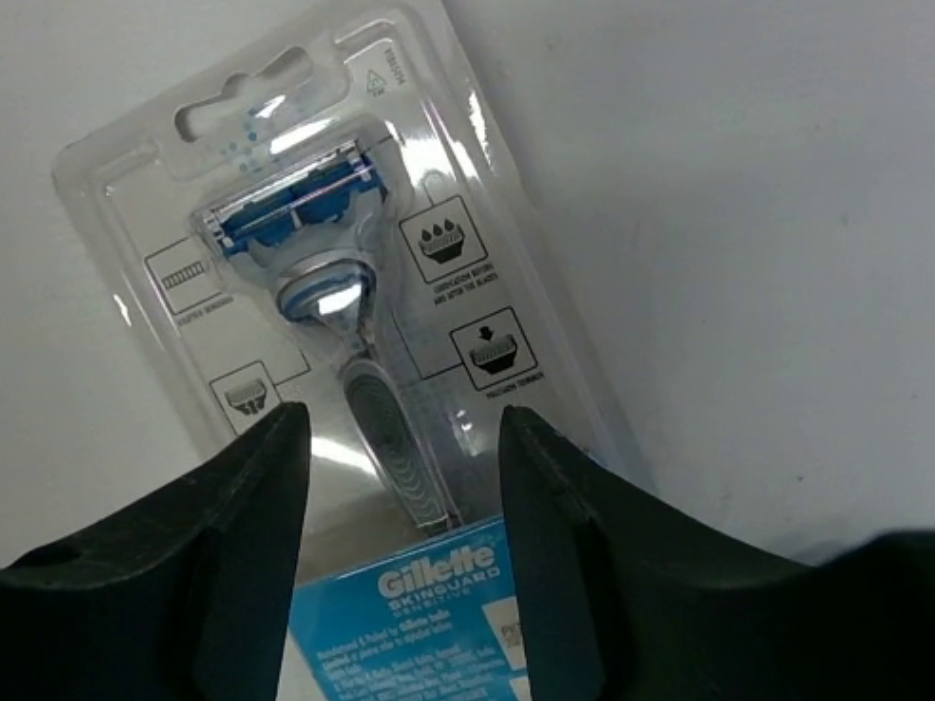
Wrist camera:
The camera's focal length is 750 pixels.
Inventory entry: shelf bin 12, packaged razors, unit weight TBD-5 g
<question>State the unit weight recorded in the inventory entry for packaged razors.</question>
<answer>TBD-5 g</answer>
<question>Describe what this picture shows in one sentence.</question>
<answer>A Gillette SkinGuard Sensitive razor in a clear plastic blister pack with a blue label lies on a pale surface, with two dark gripper fingers in front of it.</answer>
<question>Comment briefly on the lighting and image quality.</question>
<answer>Dim, slightly soft, with bright glare on the plastic</answer>
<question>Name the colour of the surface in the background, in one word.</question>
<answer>White</answer>
<question>Tell the distance of the fingers tips to the blue card at (420,658). (Unit: centimetres)</question>
<answer>Roughly 6.7 centimeters.</answer>
